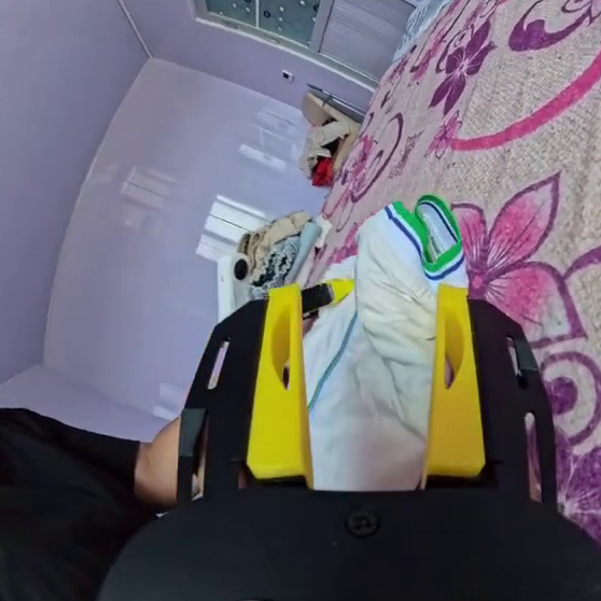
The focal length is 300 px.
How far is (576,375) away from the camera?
7.8 cm

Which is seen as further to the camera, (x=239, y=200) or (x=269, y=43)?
(x=239, y=200)

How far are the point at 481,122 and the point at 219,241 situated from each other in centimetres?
272.8

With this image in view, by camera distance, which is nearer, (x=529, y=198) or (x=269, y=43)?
(x=529, y=198)

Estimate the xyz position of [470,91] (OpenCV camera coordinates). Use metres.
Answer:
(0.164, -0.219, 0.234)

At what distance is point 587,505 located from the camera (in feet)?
0.177

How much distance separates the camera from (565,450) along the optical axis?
71mm

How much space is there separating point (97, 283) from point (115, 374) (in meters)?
0.880

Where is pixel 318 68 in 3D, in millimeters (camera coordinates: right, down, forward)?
(44, -1655, 1813)

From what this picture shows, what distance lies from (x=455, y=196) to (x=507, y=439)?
0.204m

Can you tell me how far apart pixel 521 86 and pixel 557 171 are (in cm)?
10.7

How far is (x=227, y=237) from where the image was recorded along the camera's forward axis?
274.6 centimetres

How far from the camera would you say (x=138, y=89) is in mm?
2431

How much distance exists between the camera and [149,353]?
2.791 m

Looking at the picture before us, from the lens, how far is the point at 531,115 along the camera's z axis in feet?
0.448

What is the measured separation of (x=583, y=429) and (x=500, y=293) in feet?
0.274

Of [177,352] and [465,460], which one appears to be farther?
[177,352]

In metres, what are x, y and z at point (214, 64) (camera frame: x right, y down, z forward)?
(-0.885, -2.066, 2.226)

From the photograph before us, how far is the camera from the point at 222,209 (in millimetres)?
2704

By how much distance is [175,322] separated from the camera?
9.136 ft

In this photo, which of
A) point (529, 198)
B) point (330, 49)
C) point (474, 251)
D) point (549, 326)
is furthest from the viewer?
point (330, 49)

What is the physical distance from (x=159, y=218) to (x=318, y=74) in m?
1.829

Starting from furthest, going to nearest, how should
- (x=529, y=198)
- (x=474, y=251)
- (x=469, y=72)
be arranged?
(x=469, y=72) > (x=474, y=251) > (x=529, y=198)
